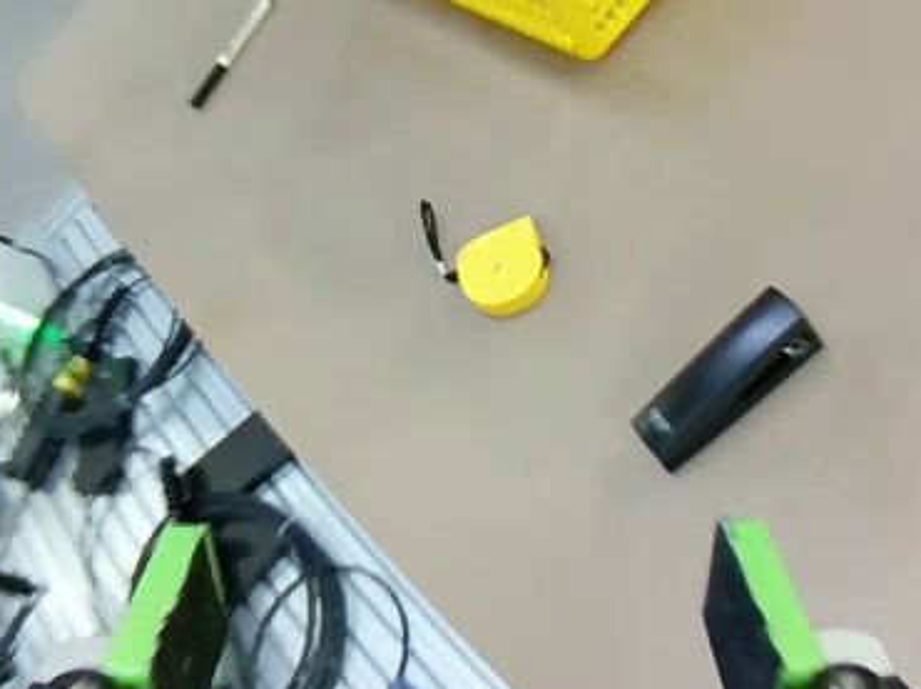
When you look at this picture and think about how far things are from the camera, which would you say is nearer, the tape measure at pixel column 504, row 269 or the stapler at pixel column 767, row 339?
the stapler
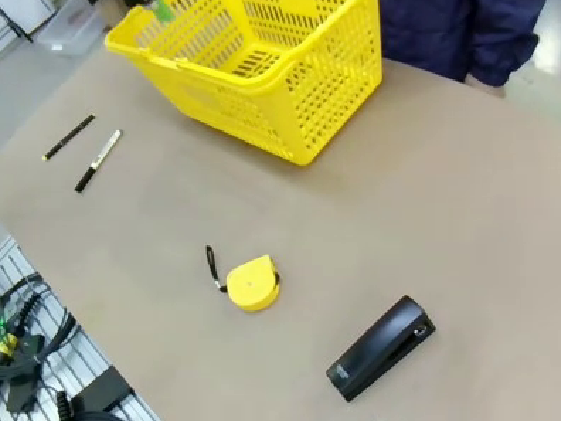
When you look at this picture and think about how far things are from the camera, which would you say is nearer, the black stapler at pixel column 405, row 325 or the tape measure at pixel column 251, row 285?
the black stapler
